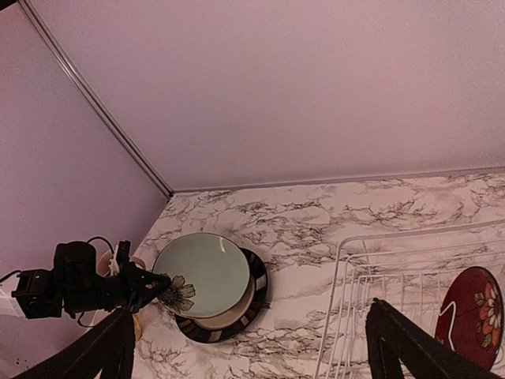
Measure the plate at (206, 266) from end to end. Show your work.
Physical size: about 15.4 cm
Edge pixels: (172, 280), (248, 267)
Size in pixels = sqrt((248 - 172)^2 + (280 - 267)^2) = 77 px
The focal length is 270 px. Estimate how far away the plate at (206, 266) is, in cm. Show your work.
Depth = focal length * physical size / size in pixels = 270 * 15.4 / 77 = 54.0 cm
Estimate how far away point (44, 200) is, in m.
0.675
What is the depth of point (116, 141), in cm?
89.3
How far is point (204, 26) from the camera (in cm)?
48.5
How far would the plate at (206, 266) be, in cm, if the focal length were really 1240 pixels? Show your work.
Depth = focal length * physical size / size in pixels = 1240 * 15.4 / 77 = 248.0 cm
